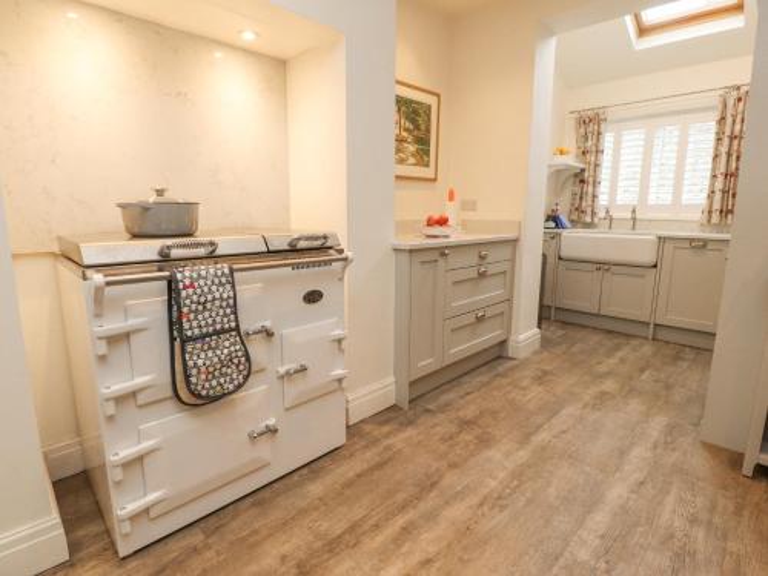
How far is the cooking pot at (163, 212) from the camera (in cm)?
138.6
